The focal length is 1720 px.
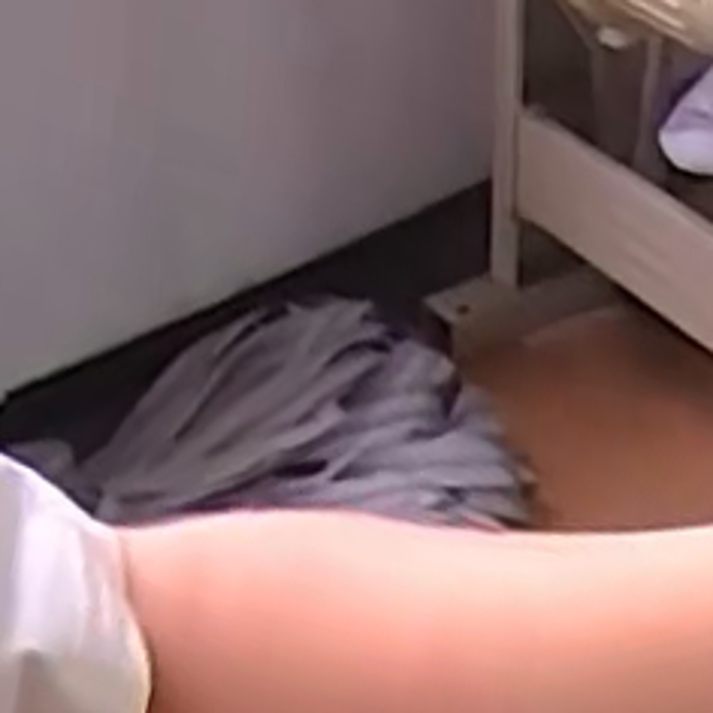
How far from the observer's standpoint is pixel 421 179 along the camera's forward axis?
159.6 cm

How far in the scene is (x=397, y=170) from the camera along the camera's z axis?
5.176 ft

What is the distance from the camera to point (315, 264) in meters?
1.700

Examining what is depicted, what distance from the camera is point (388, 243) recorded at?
66.21 inches

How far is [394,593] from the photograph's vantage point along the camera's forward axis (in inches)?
13.55

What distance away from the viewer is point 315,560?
1.172 ft

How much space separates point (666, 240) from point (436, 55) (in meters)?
0.251

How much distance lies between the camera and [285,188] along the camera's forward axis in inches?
63.71

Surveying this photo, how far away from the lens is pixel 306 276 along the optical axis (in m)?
1.707

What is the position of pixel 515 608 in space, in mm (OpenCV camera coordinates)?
(30, 48, 326)

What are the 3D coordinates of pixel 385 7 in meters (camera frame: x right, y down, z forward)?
(0.025, -0.286, 1.429)

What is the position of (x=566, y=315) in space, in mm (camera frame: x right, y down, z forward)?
(192, -37, 1565)

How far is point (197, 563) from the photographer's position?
368 mm

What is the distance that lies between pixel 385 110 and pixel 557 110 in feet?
0.565
